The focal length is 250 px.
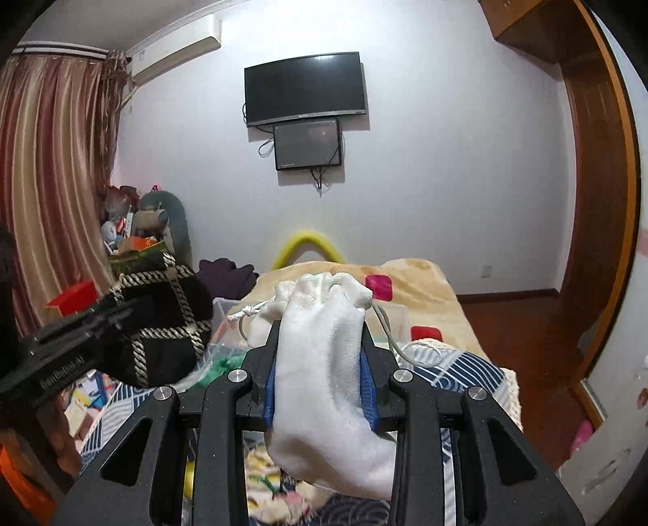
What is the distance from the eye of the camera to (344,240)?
5.229 ft

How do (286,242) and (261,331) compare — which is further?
(286,242)

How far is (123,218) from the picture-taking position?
1459 millimetres

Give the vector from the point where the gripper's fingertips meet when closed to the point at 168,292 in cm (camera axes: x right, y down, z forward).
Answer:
(-10.8, -2.0, 3.0)

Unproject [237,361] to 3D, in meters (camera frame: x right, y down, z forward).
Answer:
(-0.085, 0.099, 0.247)

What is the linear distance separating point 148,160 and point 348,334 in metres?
2.165

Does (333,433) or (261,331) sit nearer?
(333,433)

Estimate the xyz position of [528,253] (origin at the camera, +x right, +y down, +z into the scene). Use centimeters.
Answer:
(162.9, -12.3, 140.8)

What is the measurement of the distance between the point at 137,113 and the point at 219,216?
1.268 meters

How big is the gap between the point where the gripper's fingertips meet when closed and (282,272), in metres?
0.759

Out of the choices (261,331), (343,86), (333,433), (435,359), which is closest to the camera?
(333,433)

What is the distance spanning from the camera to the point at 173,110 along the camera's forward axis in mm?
1362

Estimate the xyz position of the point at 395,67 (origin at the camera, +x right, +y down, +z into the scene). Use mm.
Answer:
(486, -1250, 1116)

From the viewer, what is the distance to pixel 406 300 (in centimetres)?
72.1

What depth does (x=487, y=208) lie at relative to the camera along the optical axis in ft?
4.462

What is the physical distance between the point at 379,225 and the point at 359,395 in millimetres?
1527

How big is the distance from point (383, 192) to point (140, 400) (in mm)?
1509

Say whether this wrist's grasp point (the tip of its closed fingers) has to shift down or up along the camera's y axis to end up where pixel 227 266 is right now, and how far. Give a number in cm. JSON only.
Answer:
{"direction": "up", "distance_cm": 5.0}

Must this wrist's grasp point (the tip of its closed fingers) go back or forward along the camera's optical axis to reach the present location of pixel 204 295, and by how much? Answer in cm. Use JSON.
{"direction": "forward", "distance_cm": 4.3}

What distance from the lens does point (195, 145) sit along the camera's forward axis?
1.461 metres

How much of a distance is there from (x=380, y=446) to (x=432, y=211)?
5.263 feet

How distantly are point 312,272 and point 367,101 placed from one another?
115.1cm

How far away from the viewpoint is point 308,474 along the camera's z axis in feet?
0.226

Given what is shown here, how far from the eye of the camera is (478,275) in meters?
1.547

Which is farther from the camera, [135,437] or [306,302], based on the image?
[306,302]

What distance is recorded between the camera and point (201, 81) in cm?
126.6

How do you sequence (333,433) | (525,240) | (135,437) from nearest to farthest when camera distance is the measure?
(135,437) < (333,433) < (525,240)
